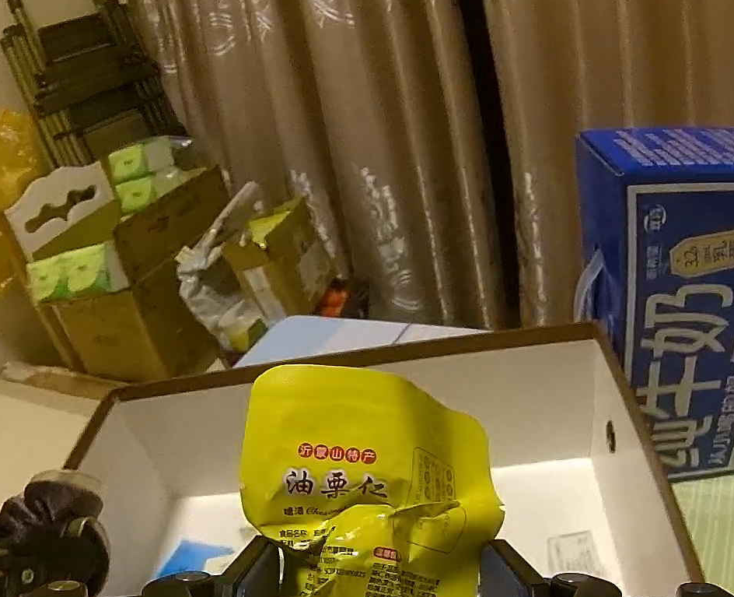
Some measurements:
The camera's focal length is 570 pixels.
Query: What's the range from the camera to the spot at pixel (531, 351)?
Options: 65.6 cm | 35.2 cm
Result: 35.2 cm
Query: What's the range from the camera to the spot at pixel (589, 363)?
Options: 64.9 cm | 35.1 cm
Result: 35.1 cm
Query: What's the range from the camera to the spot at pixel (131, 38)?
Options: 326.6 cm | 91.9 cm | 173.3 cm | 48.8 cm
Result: 173.3 cm
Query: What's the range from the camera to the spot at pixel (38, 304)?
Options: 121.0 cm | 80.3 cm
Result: 121.0 cm
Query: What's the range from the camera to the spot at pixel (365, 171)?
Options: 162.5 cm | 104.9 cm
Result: 162.5 cm
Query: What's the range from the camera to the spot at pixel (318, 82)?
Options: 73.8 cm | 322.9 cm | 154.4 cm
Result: 154.4 cm
